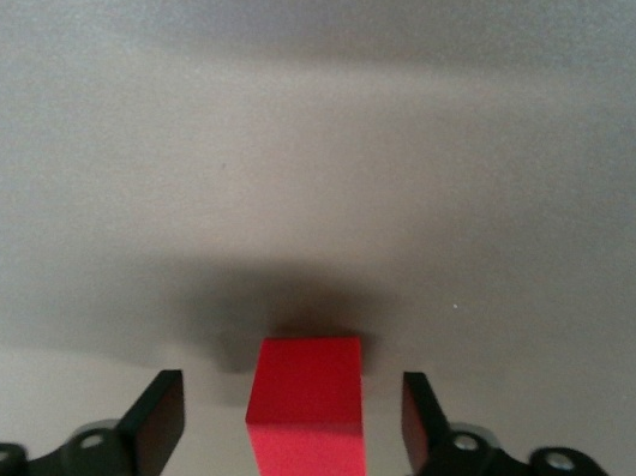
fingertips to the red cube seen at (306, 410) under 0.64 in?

No

